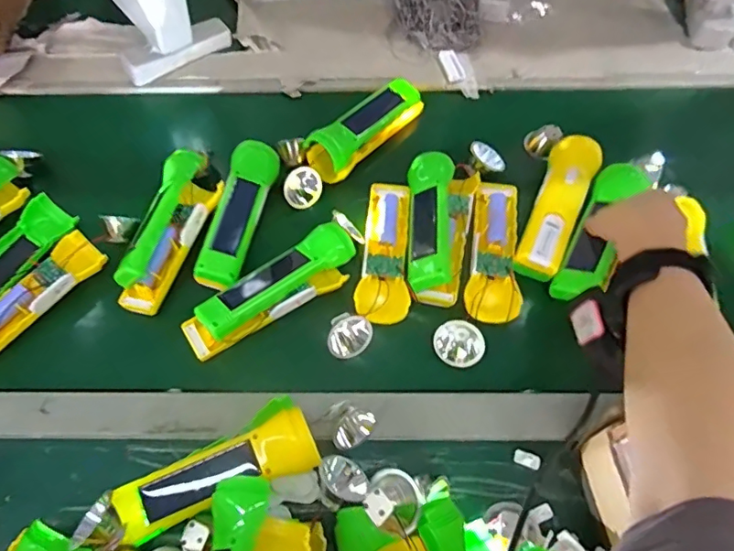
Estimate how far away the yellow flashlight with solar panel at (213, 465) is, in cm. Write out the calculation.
Edge pixels: (115, 513), (309, 427)
Physical size ≈ 17.2 cm
Size in the image = sqrt((309 - 115)^2 + (513 - 427)^2) = 212 px
Focal length ≈ 520 px
Depth = focal length * physical size / size in the image = 520 * 17.2 / 212 = 42.2 cm
